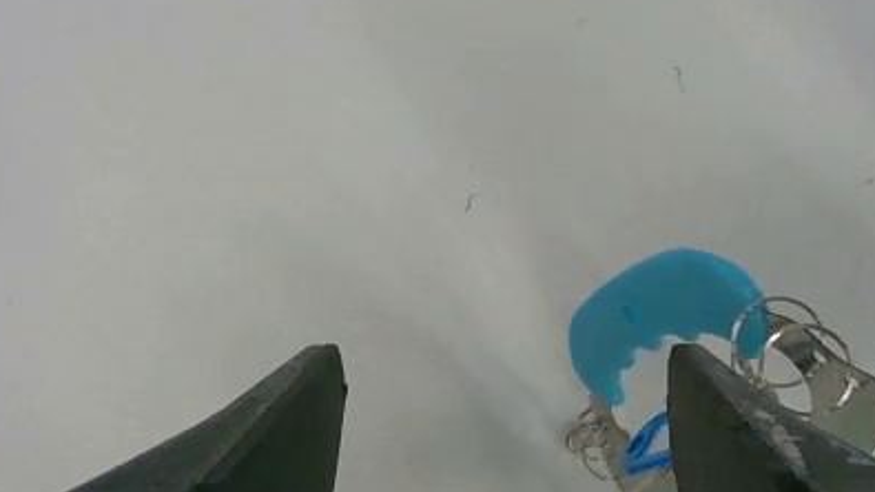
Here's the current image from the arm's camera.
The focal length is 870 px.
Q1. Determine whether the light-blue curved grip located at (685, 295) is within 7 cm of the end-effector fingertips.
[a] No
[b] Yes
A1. [a] No

